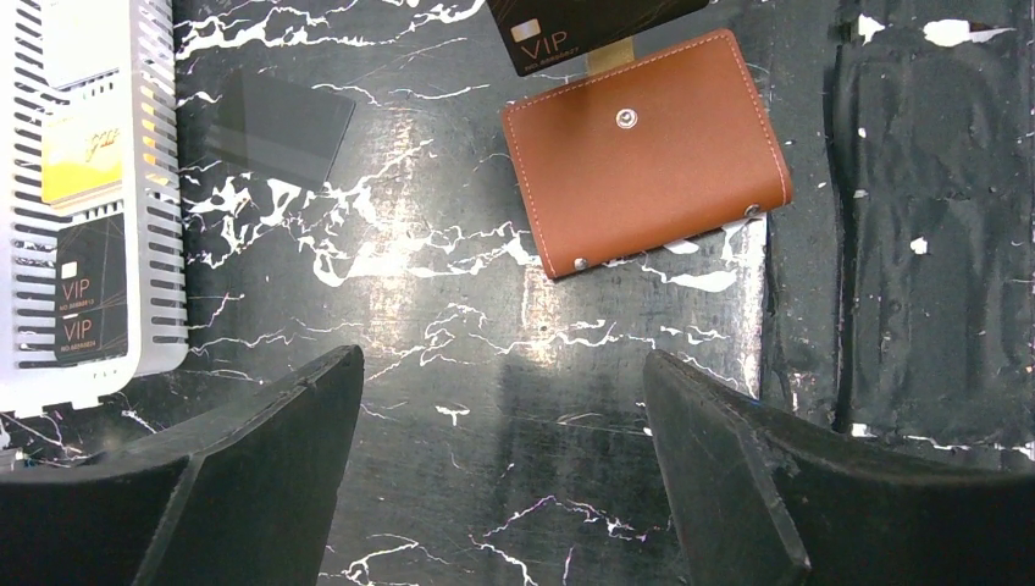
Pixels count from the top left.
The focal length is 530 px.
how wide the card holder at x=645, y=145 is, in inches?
4.1
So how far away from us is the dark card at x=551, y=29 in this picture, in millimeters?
209
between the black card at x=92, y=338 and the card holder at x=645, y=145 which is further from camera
black card
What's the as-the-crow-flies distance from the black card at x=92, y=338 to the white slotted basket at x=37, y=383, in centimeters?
3.3
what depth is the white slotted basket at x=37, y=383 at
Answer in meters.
0.278
